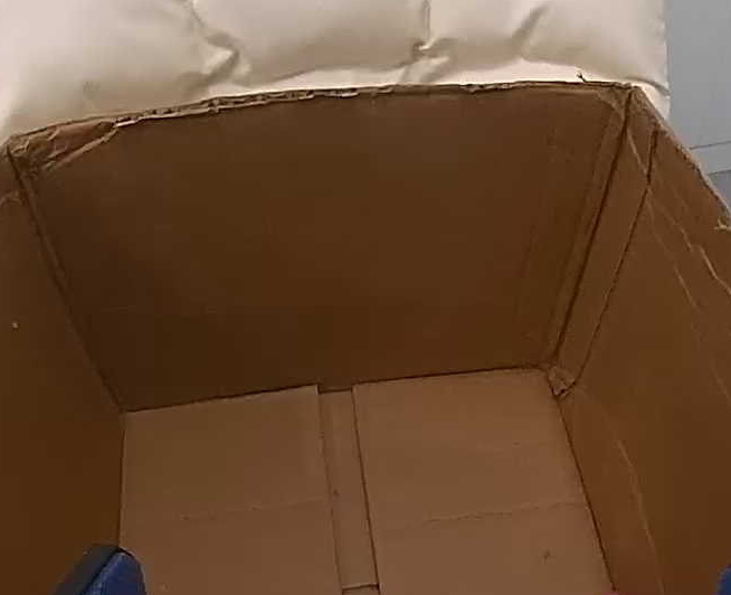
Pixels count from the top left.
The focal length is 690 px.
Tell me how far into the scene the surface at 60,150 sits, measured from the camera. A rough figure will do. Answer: 11 inches
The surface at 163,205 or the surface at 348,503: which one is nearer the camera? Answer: the surface at 163,205
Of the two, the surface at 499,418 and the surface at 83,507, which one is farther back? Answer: the surface at 499,418
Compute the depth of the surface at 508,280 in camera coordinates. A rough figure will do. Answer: 15 inches
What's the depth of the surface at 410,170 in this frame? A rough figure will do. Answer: 13 inches
